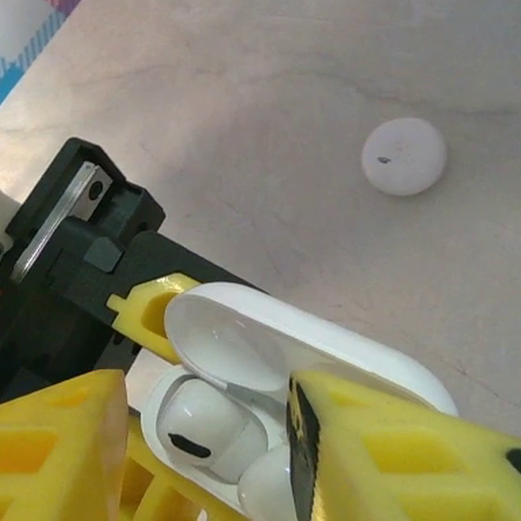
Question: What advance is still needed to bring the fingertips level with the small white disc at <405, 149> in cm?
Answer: 23

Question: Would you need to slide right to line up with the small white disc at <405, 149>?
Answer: yep

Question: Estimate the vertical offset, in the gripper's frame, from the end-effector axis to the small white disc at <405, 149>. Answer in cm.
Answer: down: 4

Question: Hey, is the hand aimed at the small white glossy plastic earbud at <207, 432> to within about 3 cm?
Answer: yep

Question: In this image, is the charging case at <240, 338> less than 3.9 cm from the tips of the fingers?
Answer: yep

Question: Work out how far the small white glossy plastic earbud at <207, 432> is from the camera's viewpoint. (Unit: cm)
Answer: 10

